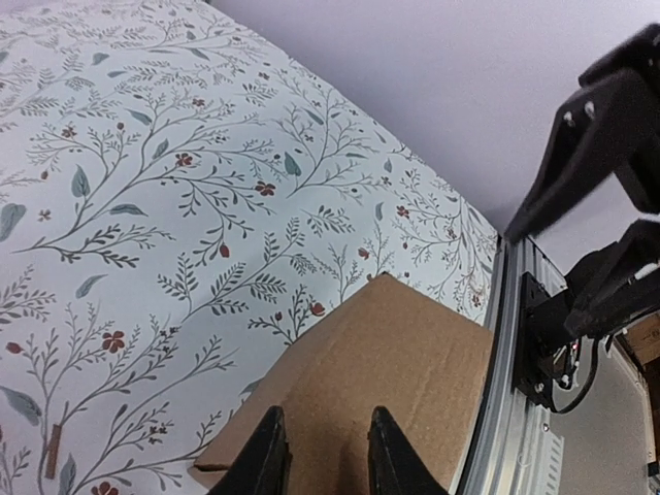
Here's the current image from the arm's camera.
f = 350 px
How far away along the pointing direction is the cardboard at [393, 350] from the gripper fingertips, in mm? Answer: 36 mm along the approach axis.
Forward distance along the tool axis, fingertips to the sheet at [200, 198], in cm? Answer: Around 18.9 cm to go.
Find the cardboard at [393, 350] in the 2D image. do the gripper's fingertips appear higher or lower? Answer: In the 2D image, the gripper's fingertips appear lower than the cardboard at [393, 350].
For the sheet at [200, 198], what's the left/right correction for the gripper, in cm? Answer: 10.0 cm to the left to line up with the sheet at [200, 198].
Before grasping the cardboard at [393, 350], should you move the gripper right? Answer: yes
